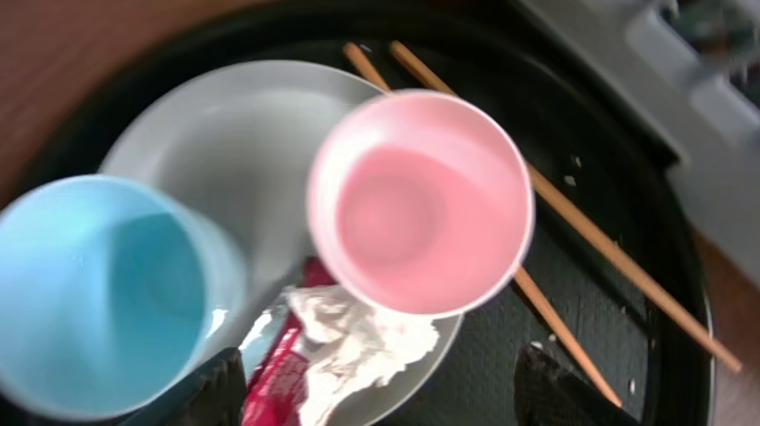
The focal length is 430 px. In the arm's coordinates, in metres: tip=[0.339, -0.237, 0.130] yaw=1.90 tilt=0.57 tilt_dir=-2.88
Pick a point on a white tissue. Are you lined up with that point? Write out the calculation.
White tissue: pixel (374, 340)
Where the gripper would land: (369, 310)
Offset right in the image ≈ 0.002 m
Offset up in the image ≈ -0.015 m
Image right, in the arm's axes = (cos(yaw), sin(yaw)) = (cos(1.90), sin(1.90)) = (-0.323, 0.946)
Image up, in the arm's axes = (-sin(yaw), cos(yaw)) = (-0.946, -0.323)
Move = offset right × image right + offset up × image up = 0.002 × (-0.323, 0.946) + (-0.015) × (-0.946, -0.323) = (0.014, 0.007) m
Goal = tip + move = (0.339, -0.237) + (0.014, 0.007) = (0.353, -0.230) m
Length of the move = √(0.014² + 0.007²) = 0.016 m
Lined up (within 0.02 m)? 0.016 < 0.02, so yes
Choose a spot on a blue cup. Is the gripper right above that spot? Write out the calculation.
Blue cup: pixel (104, 294)
Where the gripper would land: (369, 310)
Offset right in the image ≈ -0.114 m
Offset up in the image ≈ 0.009 m
Image right, in the arm's axes = (cos(yaw), sin(yaw)) = (cos(1.90), sin(1.90)) = (-0.323, 0.946)
Image up, in the arm's axes = (-sin(yaw), cos(yaw)) = (-0.946, -0.323)
Move = offset right × image right + offset up × image up = -0.114 × (-0.323, 0.946) + 0.009 × (-0.946, -0.323) = (0.028, -0.111) m
Goal = tip + move = (0.339, -0.237) + (0.028, -0.111) = (0.367, -0.348) m
Length of the move = √(0.028² + (-0.111)²) = 0.114 m
Lined up (within 0.02 m)? 0.114 ≥ 0.02, so no
